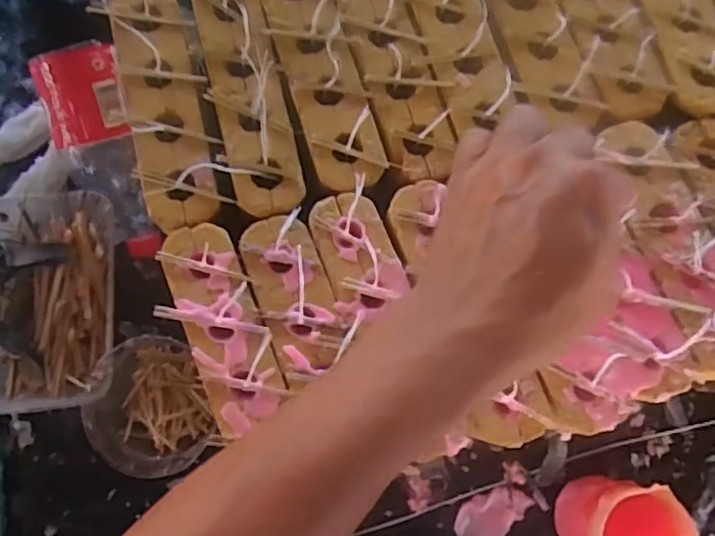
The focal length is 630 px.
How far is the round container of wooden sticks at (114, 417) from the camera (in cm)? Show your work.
Endpoints: (144, 335), (144, 479)
Physical size ≈ 11.7 cm
Apparent size = 479 − 335 = 144 px
Depth = focal length × physical size / apparent size = 630 × 11.7 / 144 = 51.2 cm
